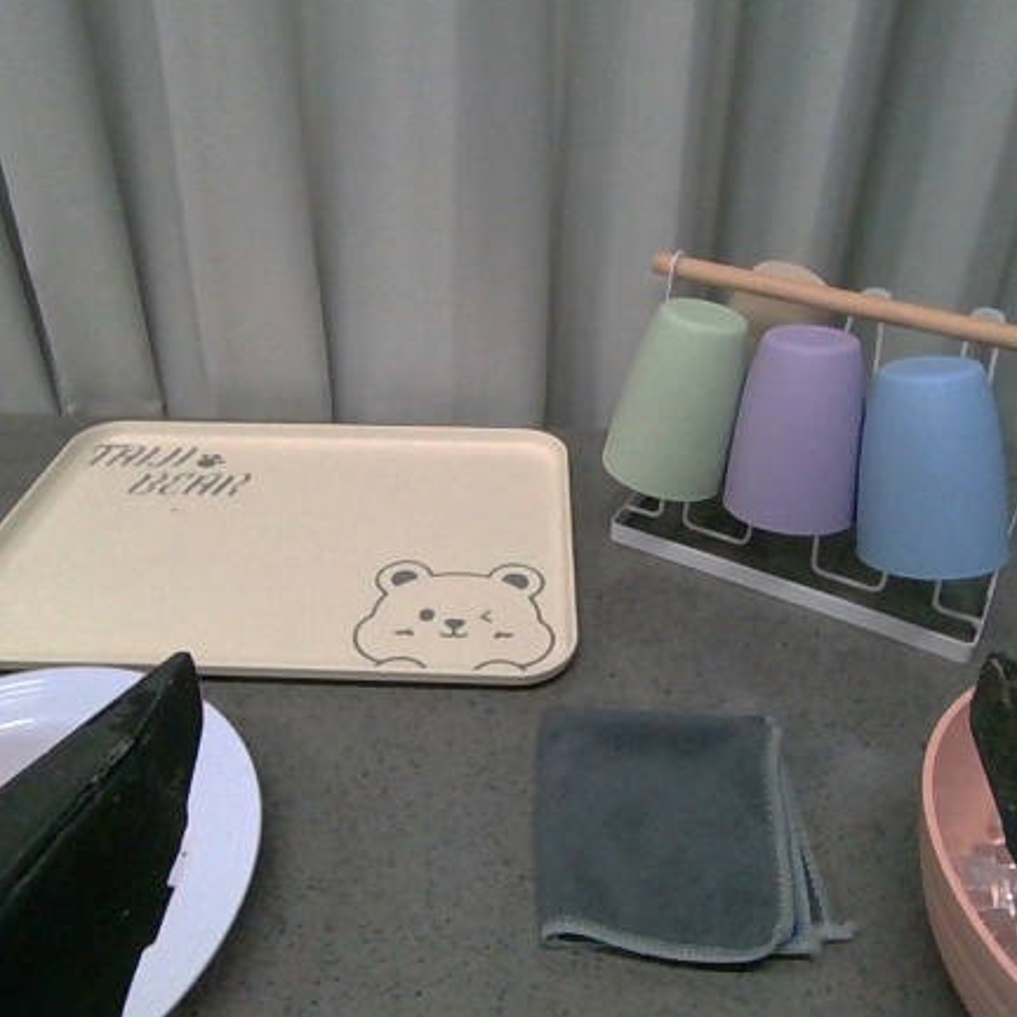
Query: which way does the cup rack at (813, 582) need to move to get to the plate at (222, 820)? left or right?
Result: left
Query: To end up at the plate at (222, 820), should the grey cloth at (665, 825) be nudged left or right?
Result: left
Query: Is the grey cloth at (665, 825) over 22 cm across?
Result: no
